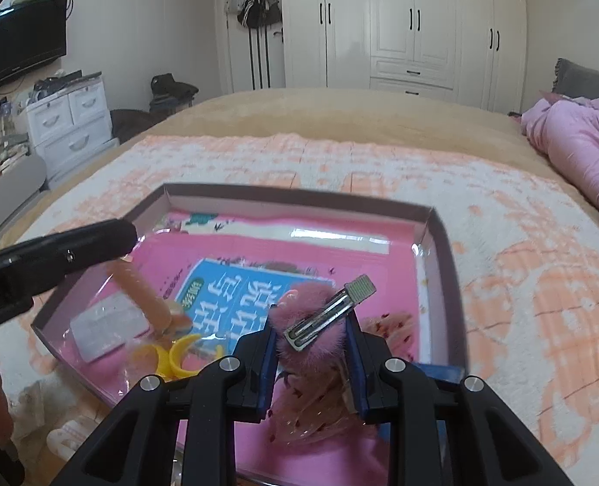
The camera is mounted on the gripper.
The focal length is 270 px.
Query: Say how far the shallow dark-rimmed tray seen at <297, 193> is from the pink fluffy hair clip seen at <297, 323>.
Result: 17.4cm
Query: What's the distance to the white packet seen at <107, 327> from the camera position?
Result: 15.7cm
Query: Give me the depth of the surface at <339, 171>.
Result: 34.9cm
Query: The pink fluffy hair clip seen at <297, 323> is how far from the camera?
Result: 10.0cm
